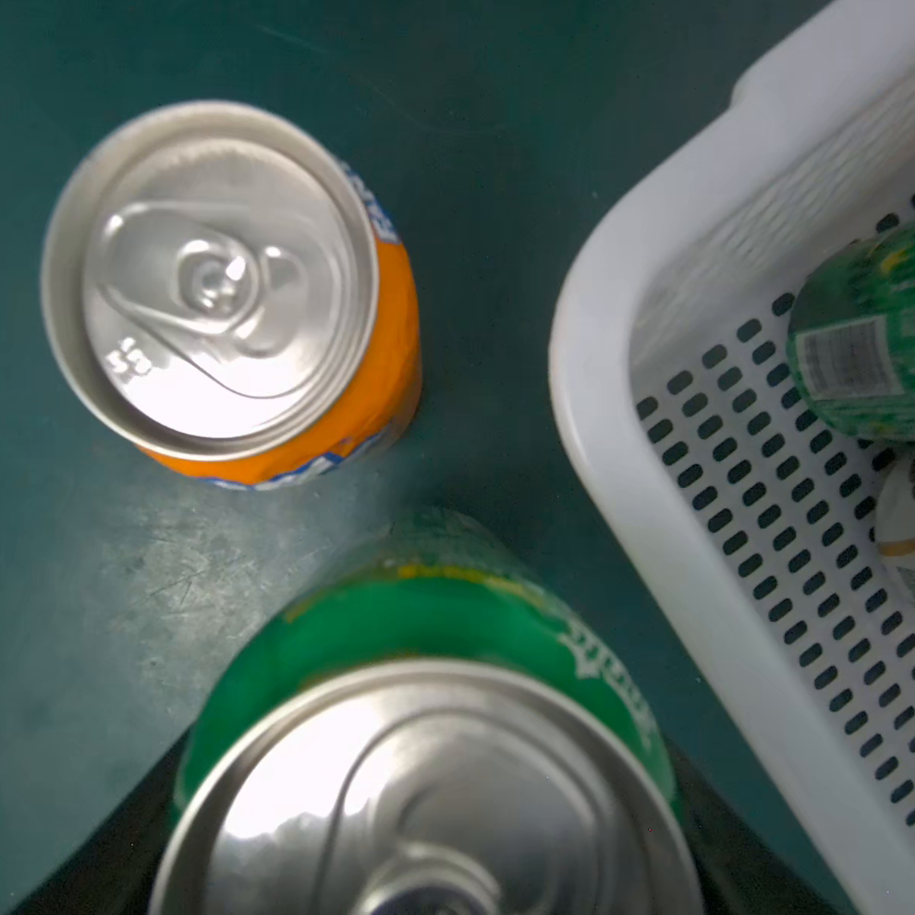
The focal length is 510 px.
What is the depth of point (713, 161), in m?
0.095
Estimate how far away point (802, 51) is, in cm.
9.4
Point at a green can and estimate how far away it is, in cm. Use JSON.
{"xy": [424, 760], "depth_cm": 5.7}
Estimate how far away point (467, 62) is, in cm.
20.8
